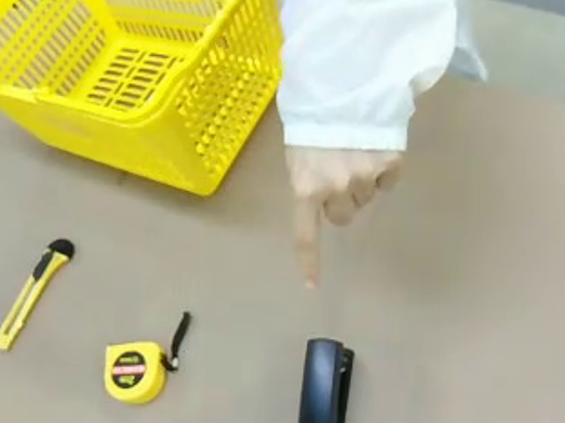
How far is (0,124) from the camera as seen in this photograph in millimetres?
881

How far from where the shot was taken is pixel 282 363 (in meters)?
0.587

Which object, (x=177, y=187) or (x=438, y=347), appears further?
(x=177, y=187)

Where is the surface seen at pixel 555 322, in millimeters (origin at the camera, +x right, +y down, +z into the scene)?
(240, 92, 540)

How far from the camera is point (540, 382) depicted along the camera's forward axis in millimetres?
517

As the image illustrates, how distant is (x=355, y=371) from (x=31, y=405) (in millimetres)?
337

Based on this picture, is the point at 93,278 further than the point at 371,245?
Yes

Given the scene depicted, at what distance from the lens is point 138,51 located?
2.807 feet

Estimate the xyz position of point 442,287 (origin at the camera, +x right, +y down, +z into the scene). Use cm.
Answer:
(14.6, 6.7, 58.4)

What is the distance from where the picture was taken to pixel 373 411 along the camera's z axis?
1.783 ft

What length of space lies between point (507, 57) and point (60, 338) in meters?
1.602

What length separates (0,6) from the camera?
0.721 meters

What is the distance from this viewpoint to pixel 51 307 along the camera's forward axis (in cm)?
68.9

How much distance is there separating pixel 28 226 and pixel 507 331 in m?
0.558

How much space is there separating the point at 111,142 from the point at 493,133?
38.8 centimetres

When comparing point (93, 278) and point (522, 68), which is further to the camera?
point (522, 68)

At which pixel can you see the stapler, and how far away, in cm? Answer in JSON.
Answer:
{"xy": [324, 409], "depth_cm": 51.1}

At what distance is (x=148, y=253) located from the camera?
691 millimetres
